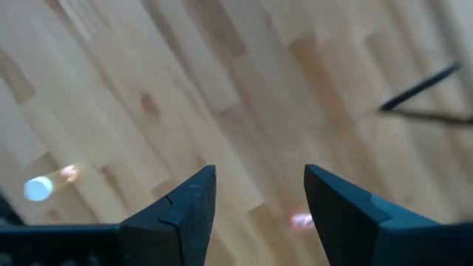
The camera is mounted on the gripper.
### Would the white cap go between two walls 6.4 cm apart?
yes

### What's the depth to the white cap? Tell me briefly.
Seen from the camera, the white cap lies at a depth of 27.4 cm.

